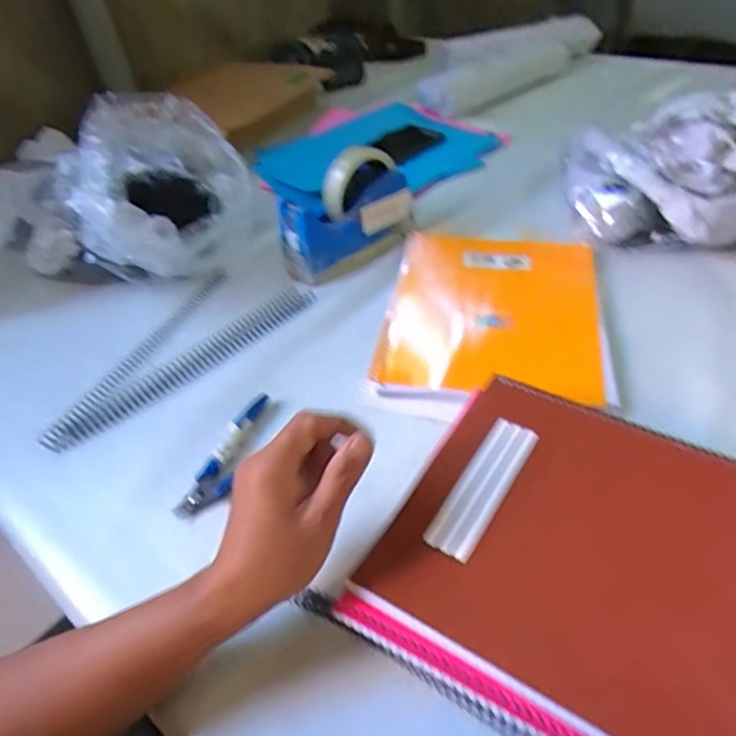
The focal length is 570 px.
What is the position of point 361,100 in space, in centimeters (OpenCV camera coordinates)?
(-1.3, -50.7, 108.3)

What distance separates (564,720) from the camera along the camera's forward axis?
0.27 meters

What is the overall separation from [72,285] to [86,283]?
20mm

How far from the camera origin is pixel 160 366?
0.55m

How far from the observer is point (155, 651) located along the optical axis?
301 millimetres

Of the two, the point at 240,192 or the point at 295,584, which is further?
the point at 240,192

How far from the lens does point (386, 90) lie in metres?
1.09

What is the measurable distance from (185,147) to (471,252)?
35.0cm

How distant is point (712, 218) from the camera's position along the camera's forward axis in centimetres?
55.9

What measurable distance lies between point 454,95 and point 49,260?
26.51 inches

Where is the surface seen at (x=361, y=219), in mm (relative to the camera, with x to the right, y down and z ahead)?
(-7, -167, 641)

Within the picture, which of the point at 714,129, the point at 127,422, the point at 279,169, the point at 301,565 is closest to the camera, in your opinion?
the point at 301,565

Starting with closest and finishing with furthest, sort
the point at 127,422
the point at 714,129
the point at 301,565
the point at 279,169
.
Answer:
1. the point at 301,565
2. the point at 127,422
3. the point at 714,129
4. the point at 279,169

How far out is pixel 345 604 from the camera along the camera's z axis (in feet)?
1.07

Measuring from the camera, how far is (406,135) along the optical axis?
0.95 m

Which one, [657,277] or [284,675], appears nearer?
[284,675]

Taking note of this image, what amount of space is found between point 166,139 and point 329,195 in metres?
0.20

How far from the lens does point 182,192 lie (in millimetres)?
699

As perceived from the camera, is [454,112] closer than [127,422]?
No

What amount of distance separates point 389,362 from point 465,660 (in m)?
0.26

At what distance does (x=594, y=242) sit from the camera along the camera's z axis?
0.61 metres

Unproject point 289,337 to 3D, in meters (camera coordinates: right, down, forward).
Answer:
(-0.078, -0.030, 0.565)

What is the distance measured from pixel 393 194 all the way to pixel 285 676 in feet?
1.65
